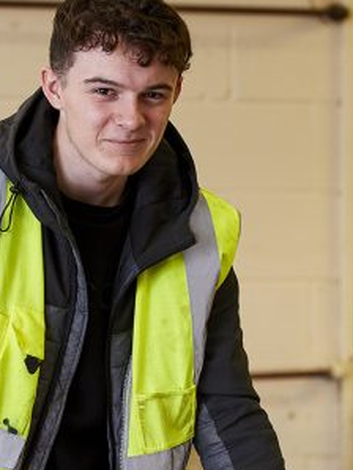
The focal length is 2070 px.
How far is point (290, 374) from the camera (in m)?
5.013
